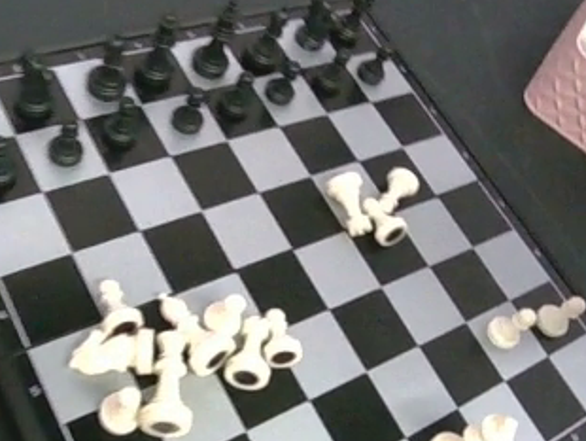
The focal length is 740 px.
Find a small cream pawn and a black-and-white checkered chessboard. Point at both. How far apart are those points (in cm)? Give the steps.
Small cream pawn: pixel (556, 320), depth ~ 35.2 cm
Black-and-white checkered chessboard: pixel (216, 212), depth ~ 33.7 cm
Offset across the image ~ 17.0 cm
Depth offset = 35.2 - 33.7 = 1.5 cm
Total distance = sqrt(offset across the image**2 + depth offset**2) = sqrt(17.0**2 + 1.5**2) = 17.1 cm
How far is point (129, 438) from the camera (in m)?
0.276
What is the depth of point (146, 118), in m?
0.352
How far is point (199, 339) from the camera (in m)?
0.290
